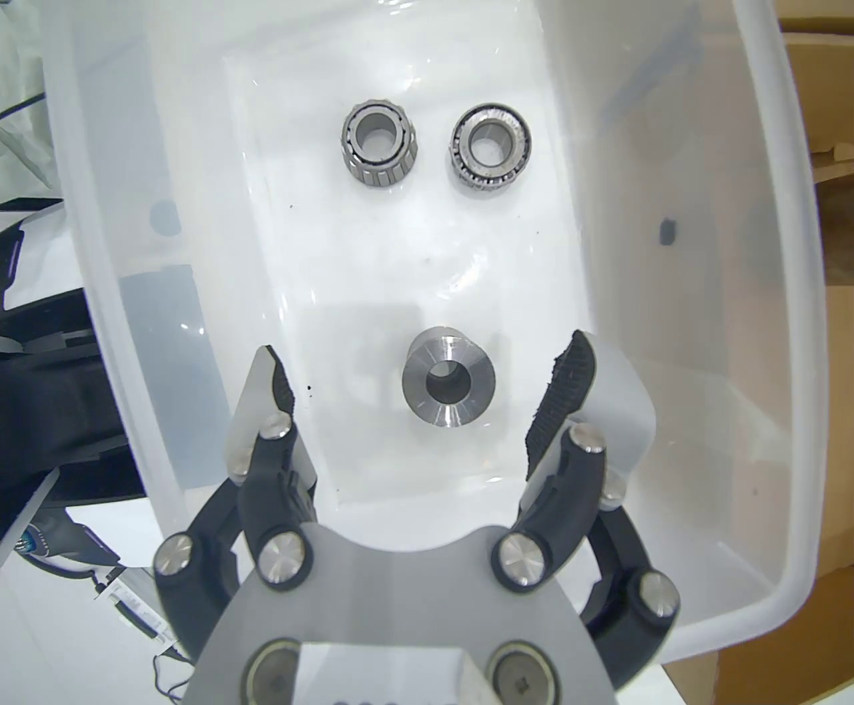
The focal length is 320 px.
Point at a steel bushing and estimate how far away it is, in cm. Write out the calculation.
Location: (450, 386)
Edges: (409, 349), (484, 410)
Size in the image = sqrt((484 - 409)^2 + (410 - 349)^2) = 97 px
Real size: about 4.0 cm
Depth = focal length * real size / size in the image = 320 * 4.0 / 97 = 13.2 cm
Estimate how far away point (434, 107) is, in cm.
16.1
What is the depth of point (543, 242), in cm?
16.8
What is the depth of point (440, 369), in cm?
13.2
